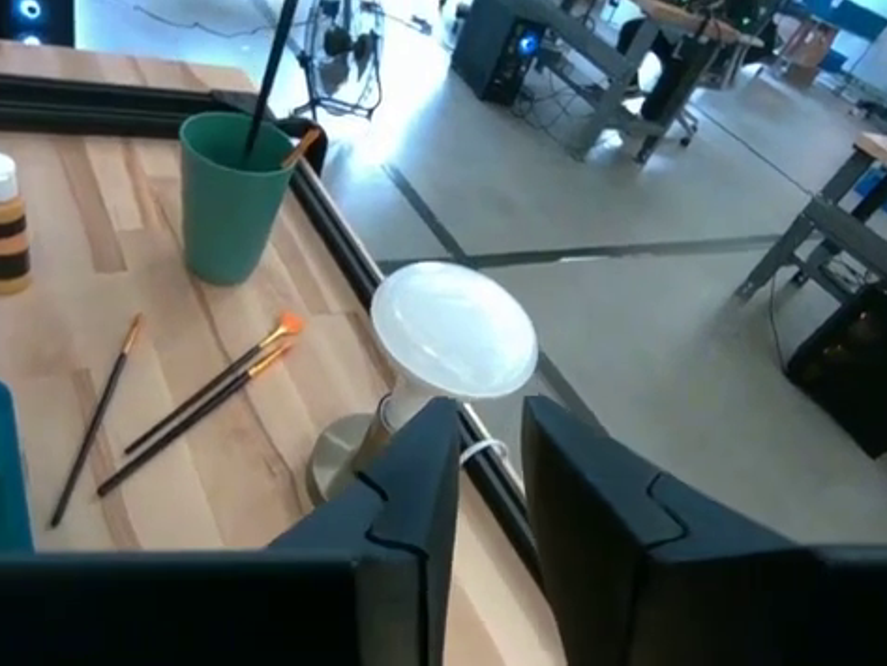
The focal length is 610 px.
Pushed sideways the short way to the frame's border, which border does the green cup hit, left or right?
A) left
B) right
A) left
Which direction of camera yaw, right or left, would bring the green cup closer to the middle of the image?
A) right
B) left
B) left
